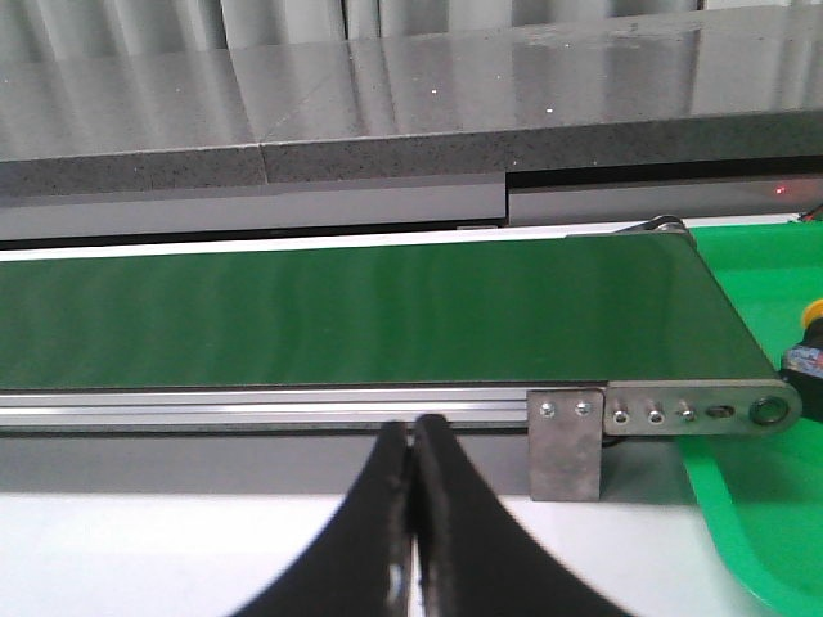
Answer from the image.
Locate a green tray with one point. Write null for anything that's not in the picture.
(x=752, y=503)

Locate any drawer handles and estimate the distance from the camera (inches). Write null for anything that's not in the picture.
null

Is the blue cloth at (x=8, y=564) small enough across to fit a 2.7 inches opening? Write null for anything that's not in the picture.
null

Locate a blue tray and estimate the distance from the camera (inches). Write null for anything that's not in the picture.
null

